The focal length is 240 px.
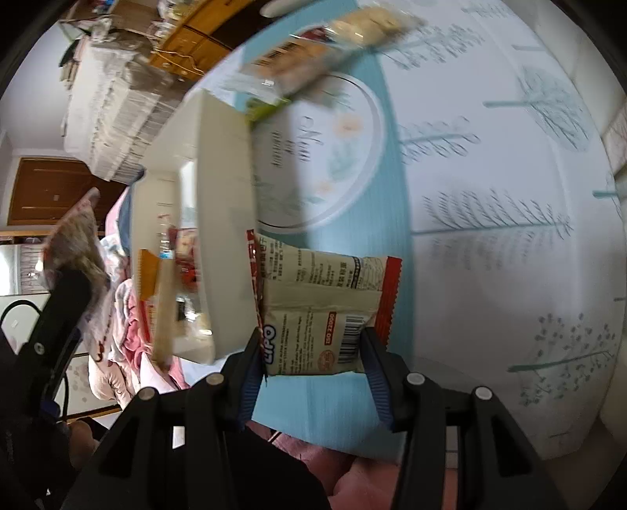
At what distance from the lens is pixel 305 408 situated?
0.808 feet

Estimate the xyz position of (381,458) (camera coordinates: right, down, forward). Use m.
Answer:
(0.073, 0.203, 0.195)

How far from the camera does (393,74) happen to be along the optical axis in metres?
0.171

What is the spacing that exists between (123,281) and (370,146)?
3.980ft

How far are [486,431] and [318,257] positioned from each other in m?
0.093

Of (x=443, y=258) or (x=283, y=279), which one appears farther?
(x=443, y=258)

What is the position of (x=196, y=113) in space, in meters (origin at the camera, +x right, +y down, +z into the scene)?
(-0.164, -0.218, 0.252)

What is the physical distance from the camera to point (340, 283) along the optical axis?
0.106 m

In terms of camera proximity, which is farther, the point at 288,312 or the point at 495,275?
the point at 495,275

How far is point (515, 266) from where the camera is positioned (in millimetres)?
135

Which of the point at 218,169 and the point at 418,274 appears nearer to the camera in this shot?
the point at 418,274

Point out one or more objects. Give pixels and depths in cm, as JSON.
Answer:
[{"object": "barcode", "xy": [350, 339], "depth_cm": 11.0}]

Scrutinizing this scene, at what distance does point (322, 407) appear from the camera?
233 mm

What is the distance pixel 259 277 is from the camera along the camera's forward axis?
9.3 cm

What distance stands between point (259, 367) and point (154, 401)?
0.048 meters

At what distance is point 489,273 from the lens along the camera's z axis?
0.485 feet

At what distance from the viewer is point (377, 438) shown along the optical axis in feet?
0.652

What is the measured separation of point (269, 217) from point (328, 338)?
18.5 centimetres
